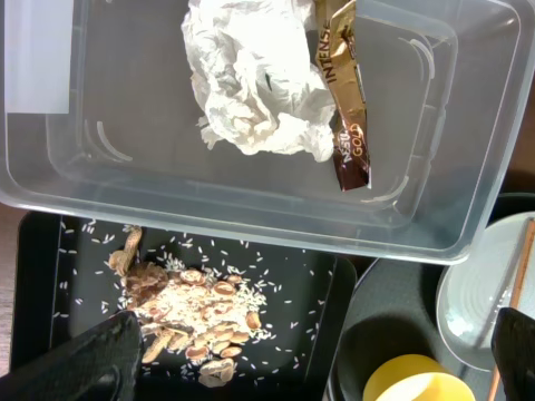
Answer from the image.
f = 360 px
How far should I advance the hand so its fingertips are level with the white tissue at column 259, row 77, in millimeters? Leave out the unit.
226
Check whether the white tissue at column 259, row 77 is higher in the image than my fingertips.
Yes
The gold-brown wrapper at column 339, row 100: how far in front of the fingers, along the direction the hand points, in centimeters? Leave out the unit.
22.2
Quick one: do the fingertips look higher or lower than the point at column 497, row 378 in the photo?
Higher
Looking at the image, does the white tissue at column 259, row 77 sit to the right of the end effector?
No
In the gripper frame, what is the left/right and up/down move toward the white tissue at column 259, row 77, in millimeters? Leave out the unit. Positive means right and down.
[-48, -35]
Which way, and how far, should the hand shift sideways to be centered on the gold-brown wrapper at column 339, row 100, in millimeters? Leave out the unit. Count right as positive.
15
